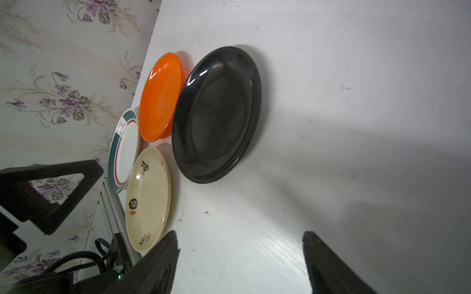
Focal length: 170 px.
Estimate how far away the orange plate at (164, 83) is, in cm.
27.8
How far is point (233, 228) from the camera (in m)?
0.167
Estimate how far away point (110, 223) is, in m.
0.407
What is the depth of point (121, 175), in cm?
38.3
